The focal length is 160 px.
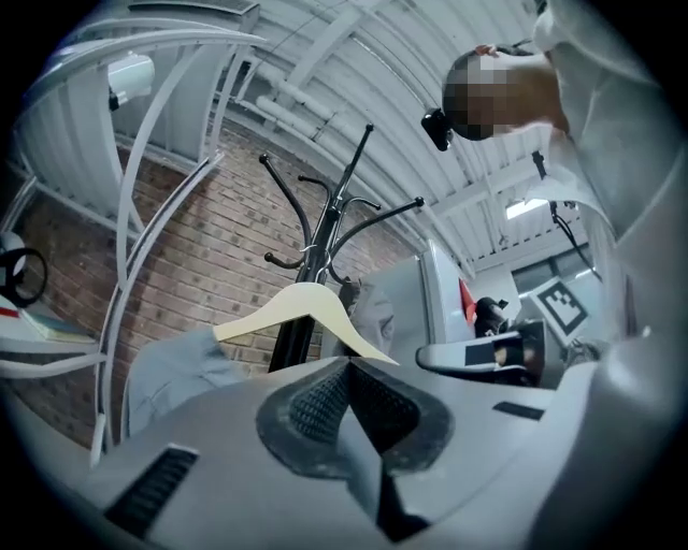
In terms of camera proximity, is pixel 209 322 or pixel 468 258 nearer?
pixel 209 322

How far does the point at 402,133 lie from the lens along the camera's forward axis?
1.146 meters

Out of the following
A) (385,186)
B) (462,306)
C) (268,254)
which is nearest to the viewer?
(268,254)

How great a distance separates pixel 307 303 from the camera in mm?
213

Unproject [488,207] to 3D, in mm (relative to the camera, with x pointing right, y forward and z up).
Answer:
(1885, 1645, 933)

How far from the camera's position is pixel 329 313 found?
0.721 ft

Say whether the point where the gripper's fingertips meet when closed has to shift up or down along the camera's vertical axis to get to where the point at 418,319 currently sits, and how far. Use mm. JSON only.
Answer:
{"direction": "down", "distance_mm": 64}

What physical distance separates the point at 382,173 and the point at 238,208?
3.908 ft

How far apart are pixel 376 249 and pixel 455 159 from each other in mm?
1290

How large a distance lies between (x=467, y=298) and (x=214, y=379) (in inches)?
27.95

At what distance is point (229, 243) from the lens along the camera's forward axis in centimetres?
64.9

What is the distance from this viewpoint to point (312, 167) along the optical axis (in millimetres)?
1202

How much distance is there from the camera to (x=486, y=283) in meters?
2.530

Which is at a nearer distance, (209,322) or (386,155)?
(209,322)

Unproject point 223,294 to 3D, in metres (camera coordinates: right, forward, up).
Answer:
(-0.513, 0.581, -0.070)

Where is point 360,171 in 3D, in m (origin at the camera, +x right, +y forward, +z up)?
(0.118, 1.190, 0.878)

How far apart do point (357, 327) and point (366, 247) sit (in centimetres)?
109.6

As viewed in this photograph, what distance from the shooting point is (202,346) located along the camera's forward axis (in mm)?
144

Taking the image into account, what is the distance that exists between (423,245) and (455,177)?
91.1 centimetres

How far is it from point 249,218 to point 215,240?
21.6cm

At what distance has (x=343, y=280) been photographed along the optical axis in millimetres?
358

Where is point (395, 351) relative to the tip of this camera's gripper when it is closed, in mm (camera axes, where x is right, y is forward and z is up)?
(137, 338, -167)

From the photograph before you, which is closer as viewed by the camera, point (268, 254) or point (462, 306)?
point (268, 254)

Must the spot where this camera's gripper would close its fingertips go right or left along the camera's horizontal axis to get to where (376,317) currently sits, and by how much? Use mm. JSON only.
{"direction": "right", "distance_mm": 49}

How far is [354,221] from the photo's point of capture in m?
1.328

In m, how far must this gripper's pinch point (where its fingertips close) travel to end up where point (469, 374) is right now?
0.117

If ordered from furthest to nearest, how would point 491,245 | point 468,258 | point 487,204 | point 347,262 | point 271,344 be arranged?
point 468,258 → point 491,245 → point 487,204 → point 347,262 → point 271,344
